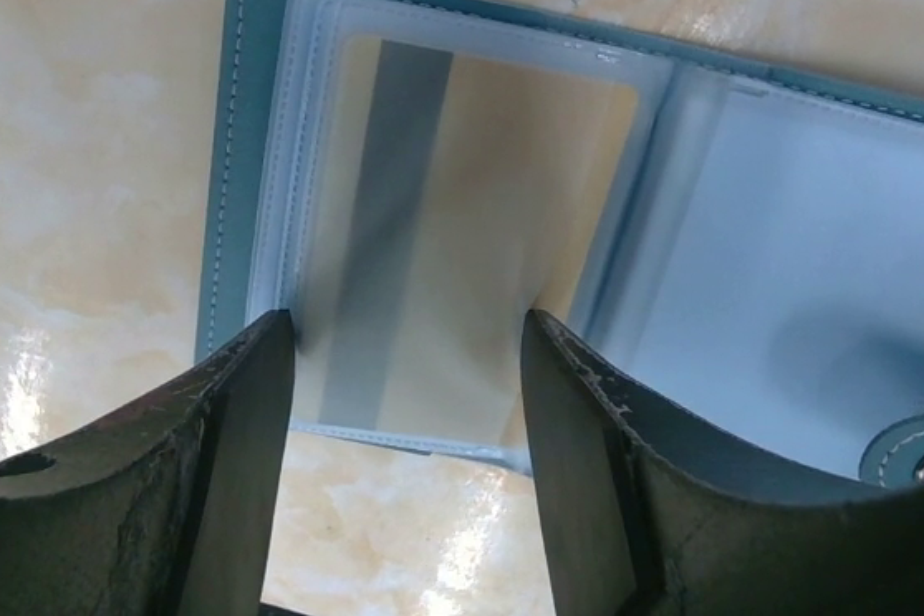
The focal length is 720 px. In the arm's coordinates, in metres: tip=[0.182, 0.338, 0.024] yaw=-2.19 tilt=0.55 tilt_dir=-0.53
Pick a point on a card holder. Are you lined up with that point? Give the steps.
Card holder: at (789, 232)
Where the gripper would land: (407, 318)
Error right in the image ≈ 0.073 m
Error up in the image ≈ 0.023 m
Image right, in the arm's axes = (cos(yaw), sin(yaw)) = (cos(-2.19), sin(-2.19)) = (-0.580, -0.814)
Image up, in the arm's axes = (-sin(yaw), cos(yaw)) = (0.814, -0.580)
Move = error right × image right + error up × image up = 0.073 × (-0.580, -0.814) + 0.023 × (0.814, -0.580) = (-0.024, -0.073) m
New position = tip + move = (0.182, 0.338) + (-0.024, -0.073) = (0.158, 0.265) m
Distance to move = √((-0.024)² + (-0.073)²) = 0.077 m
Lined up (within 0.02 m)? 0.077 ≥ 0.02, so no
